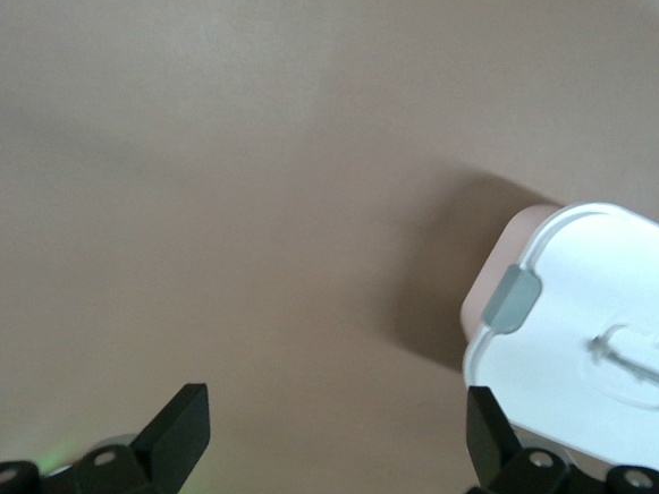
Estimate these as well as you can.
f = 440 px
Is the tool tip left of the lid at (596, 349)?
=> Yes
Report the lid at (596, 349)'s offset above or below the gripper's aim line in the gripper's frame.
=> It's 62 mm down.
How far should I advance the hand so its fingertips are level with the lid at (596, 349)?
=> About 262 mm, forward only.
